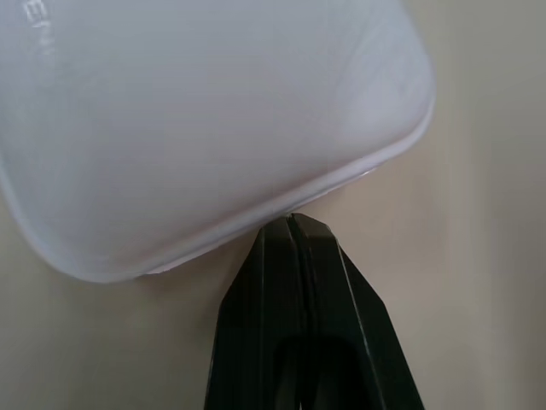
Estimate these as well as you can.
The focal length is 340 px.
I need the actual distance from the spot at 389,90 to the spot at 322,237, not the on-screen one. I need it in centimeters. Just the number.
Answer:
4.6
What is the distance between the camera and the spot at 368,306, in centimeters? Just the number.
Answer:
6.1
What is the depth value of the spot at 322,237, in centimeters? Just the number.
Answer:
7.1
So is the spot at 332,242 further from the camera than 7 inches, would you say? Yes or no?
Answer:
no
